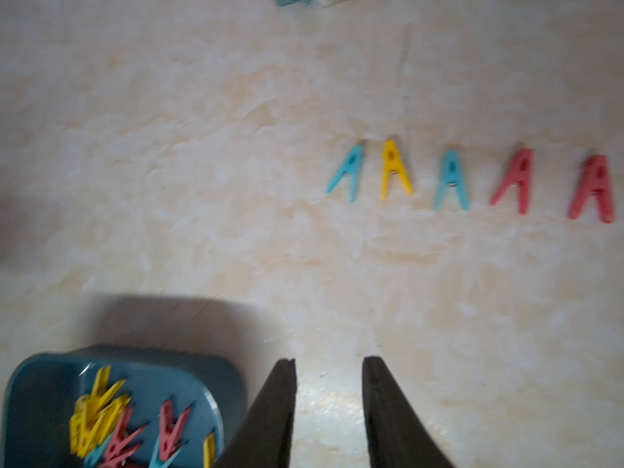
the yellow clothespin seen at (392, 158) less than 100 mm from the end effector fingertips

No

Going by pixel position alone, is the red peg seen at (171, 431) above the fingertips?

No

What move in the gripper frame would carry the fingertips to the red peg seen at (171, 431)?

Left 171 mm, down 226 mm, forward 103 mm

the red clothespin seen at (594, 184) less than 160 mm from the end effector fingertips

No

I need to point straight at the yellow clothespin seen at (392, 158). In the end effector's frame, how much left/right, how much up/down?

Right 66 mm, up 31 mm

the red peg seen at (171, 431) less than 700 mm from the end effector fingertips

Yes

